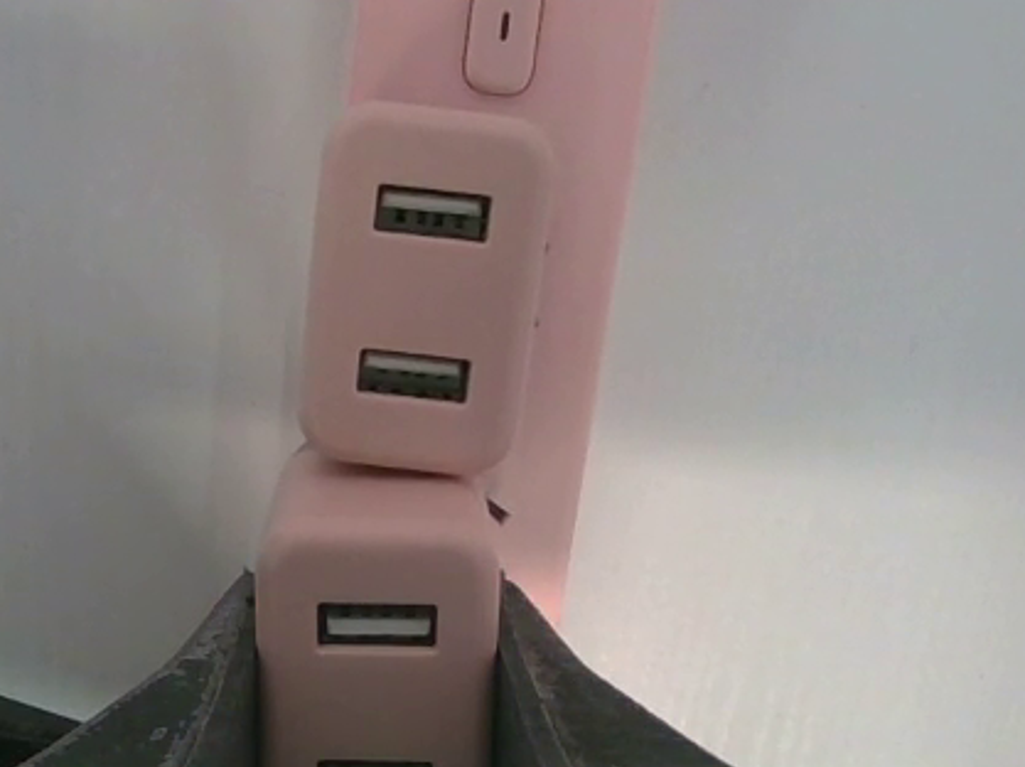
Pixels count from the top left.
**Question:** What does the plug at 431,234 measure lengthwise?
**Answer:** From one end to the other, the plug at 431,234 is roughly 41 mm.

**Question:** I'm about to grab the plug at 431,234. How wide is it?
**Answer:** In reality, the plug at 431,234 is 26 mm wide.

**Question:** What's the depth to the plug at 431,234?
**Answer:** The plug at 431,234 appears at a camera distance of 120 mm.

